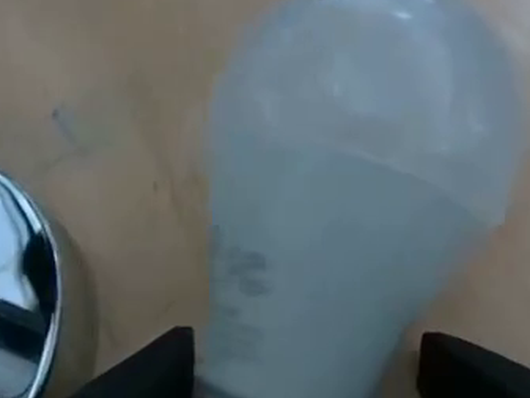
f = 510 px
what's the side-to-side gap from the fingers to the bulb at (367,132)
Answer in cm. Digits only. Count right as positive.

1.0

